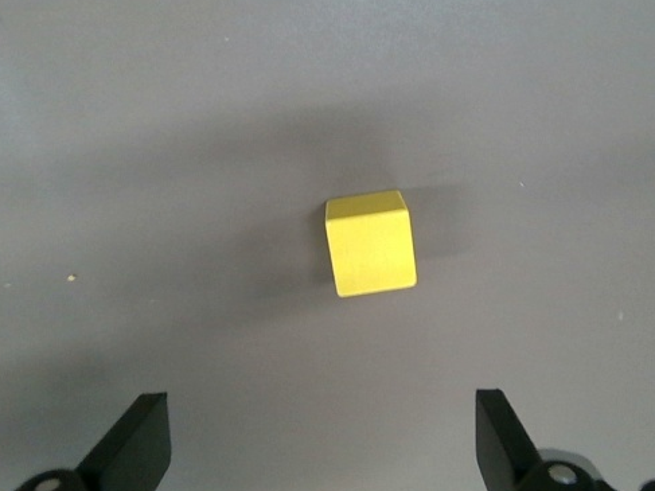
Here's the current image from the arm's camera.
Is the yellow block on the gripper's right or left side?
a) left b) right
b
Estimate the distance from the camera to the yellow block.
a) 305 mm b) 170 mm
a
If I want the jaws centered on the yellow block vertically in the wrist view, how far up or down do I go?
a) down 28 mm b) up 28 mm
b
